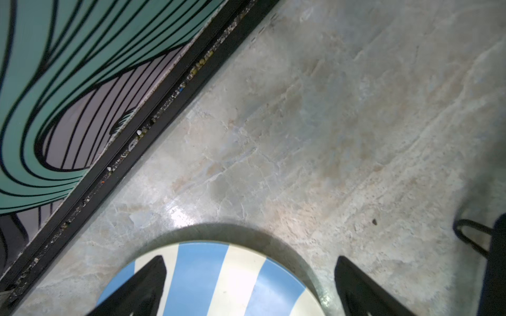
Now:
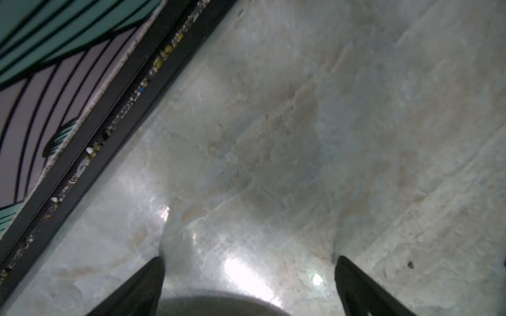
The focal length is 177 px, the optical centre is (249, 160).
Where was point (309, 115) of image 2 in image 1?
[296, 104]
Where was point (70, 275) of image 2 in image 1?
[128, 209]
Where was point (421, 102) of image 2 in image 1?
[374, 98]
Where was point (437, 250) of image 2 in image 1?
[395, 211]
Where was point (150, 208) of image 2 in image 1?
[187, 164]
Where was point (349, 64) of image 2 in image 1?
[323, 72]
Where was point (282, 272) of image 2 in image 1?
[276, 219]
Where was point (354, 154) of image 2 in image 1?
[328, 133]
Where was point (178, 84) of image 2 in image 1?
[211, 82]
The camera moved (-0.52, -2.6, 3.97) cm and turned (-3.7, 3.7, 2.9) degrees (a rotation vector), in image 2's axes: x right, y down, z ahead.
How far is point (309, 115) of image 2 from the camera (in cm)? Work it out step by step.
Match in image 1: (296, 104)
Lens distortion: small
Without the rotation = (296, 104) rotated by (3.7, -3.7, -2.9) degrees = (282, 90)
Shift in x = 282 - 309 = -27 px
Pixels from centre = 282 - 249 = 33 px
Depth = (focal length * move right - pixels from centre * move ahead) / shift = (177 * (-0.52) - 33 * 3.97) / (-27) = (-92.04 - 131.01) / (-27) = -223.05 / (-27) = 8.3 cm
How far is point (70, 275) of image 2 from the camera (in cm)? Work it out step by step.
Match in image 1: (128, 209)
Lens distortion: small, but non-square pixels can throw off triangulation
Depth by eye ~ 9.7 cm
